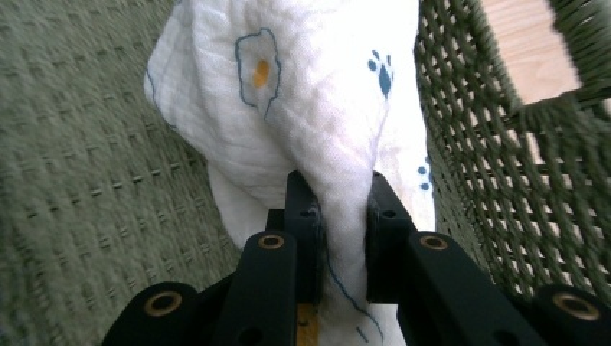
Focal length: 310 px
the cloth at pixel <303, 108> camera depth (m):
0.082
lens-to-point at <313, 225> distance (m):
0.077
the point at <118, 90> vs the point at <431, 289> depth delta (m):
0.121
deeper of the point at <120, 297> and the point at <327, 234>:
point at <120, 297>
direct distance the point at <118, 90>–the point at <120, 297> (m):
0.117
estimated 3D distance, the cloth at pixel <303, 108> to the point at <546, 170> (m):
0.143
real distance the point at <313, 225> to the point at <497, 61> (m):
0.143
